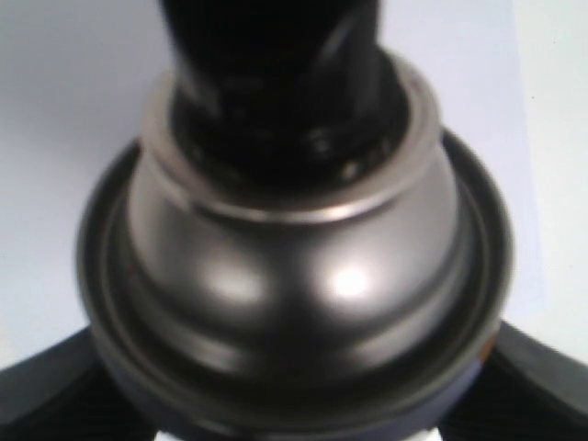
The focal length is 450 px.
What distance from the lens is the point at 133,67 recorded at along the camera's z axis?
159 mm

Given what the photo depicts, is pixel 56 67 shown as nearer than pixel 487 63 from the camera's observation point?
Yes

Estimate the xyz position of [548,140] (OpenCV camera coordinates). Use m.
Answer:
(0.112, -0.028, 0.201)

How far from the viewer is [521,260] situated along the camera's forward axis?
207mm

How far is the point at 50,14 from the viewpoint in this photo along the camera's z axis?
151 millimetres

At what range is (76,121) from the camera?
15.8 centimetres

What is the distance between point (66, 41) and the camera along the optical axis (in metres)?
0.15

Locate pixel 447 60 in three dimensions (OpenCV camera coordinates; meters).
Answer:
(0.063, -0.058, 0.185)

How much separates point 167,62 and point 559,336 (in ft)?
0.70

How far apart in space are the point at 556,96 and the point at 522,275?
0.08 meters

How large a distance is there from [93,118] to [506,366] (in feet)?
0.48

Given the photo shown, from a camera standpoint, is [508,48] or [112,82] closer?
[112,82]

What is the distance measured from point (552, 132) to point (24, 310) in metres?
0.23

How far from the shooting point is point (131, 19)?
15.7cm

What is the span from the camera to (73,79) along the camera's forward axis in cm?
15.6

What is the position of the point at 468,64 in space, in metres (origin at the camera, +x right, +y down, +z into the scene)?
(0.072, -0.057, 0.187)

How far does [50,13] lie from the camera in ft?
0.50

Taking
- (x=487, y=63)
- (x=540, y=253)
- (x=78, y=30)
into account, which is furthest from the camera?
(x=540, y=253)

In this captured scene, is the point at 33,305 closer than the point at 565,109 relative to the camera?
Yes

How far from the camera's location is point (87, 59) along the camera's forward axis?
15.6 cm

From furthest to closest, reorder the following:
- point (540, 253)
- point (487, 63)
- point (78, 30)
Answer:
point (540, 253), point (487, 63), point (78, 30)

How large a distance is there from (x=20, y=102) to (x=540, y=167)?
208 millimetres

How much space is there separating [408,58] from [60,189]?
0.14m
